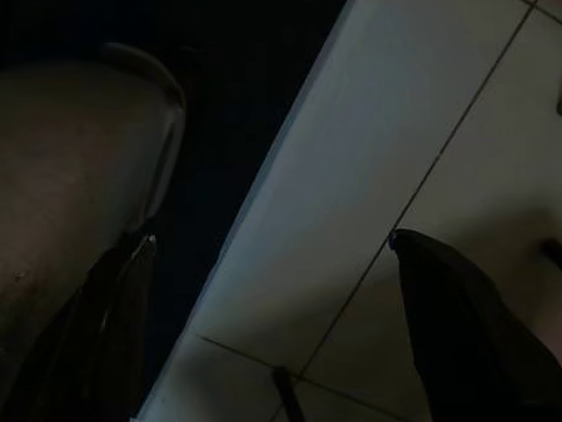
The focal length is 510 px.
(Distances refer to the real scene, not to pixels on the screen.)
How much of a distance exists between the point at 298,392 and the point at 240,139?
437 millimetres

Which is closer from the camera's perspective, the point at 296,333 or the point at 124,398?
the point at 124,398

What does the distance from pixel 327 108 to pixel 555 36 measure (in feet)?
1.030

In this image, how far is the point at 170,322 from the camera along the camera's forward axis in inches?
30.88

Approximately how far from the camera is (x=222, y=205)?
71.9 centimetres

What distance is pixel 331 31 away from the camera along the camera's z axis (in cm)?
65.2

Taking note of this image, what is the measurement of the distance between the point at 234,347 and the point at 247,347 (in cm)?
2.0

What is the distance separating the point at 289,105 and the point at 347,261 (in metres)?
0.254

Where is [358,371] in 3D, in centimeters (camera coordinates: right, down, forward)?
(12.4, 25.8, 85.3)

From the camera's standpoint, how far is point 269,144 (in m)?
0.695

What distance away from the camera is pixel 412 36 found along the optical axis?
66.8 centimetres

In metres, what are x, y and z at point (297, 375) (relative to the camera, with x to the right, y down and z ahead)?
(0.025, 0.264, 0.845)

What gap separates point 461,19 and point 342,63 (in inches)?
6.42

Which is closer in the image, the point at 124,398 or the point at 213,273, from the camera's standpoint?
the point at 124,398

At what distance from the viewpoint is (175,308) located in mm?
777

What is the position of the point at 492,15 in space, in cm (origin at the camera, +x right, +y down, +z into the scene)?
(27.5, -25.5, 67.1)

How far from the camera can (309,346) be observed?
82.7 centimetres

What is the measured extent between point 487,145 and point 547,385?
71.7 cm

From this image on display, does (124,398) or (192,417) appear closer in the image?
(124,398)

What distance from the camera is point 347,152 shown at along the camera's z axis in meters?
0.716

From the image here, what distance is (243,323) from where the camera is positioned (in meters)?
0.800
